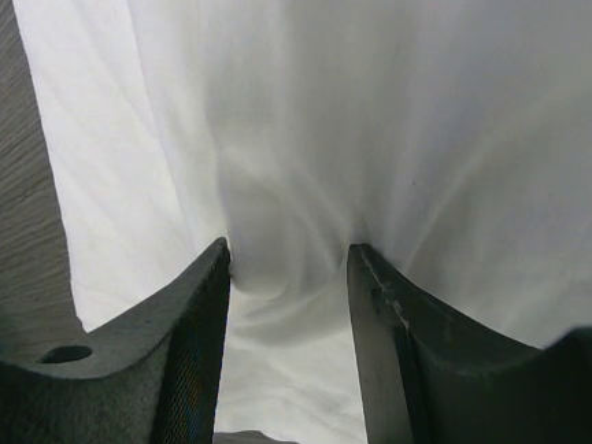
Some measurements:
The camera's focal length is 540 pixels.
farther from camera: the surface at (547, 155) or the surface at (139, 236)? surface at (139, 236)
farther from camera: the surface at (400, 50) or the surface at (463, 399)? surface at (400, 50)
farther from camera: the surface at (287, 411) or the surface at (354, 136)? surface at (287, 411)
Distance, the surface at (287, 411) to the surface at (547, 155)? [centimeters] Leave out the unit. 13.0
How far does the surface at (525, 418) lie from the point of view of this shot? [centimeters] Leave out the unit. 4.7
